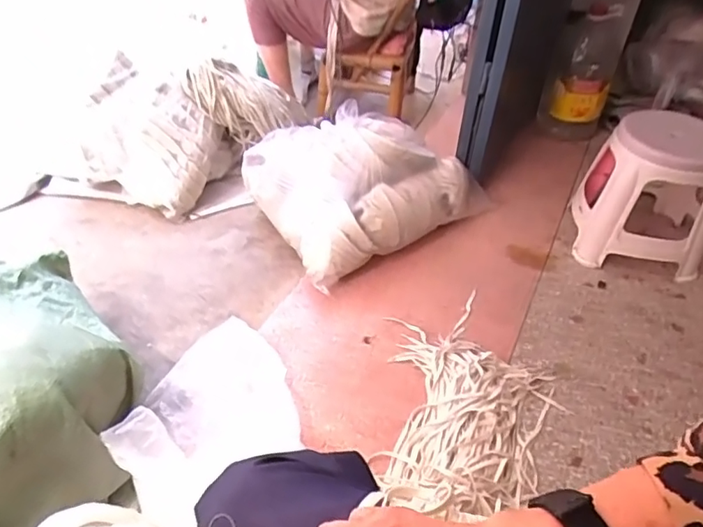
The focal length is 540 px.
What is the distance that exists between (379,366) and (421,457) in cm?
22.4

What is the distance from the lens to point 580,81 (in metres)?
1.660

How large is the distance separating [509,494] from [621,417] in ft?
1.013

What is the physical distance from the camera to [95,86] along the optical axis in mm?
1448

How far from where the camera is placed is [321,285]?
1198 millimetres

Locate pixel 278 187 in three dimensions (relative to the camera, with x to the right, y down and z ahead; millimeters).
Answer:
(-180, -187, 1338)

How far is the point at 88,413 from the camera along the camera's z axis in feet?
2.500

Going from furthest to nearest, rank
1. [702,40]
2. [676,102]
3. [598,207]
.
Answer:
[702,40], [676,102], [598,207]

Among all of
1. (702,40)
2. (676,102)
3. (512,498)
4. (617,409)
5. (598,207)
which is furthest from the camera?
(702,40)

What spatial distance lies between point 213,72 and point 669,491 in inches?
58.59

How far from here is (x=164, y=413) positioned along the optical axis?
95.9 centimetres

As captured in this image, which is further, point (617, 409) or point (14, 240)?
point (14, 240)

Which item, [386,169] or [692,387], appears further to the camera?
[386,169]

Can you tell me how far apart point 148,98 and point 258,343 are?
2.656 feet

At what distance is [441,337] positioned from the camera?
1.159 metres

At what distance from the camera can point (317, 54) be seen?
212.4cm

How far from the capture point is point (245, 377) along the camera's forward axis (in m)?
0.995

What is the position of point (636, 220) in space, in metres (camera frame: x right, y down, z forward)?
(0.820, -0.123, 1.560)

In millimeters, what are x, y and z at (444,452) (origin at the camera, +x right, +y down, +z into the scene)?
(155, 314, 900)

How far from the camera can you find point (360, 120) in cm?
148.0

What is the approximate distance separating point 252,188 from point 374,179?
0.314 metres

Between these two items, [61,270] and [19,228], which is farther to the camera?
[19,228]

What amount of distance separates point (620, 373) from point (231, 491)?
0.950 m
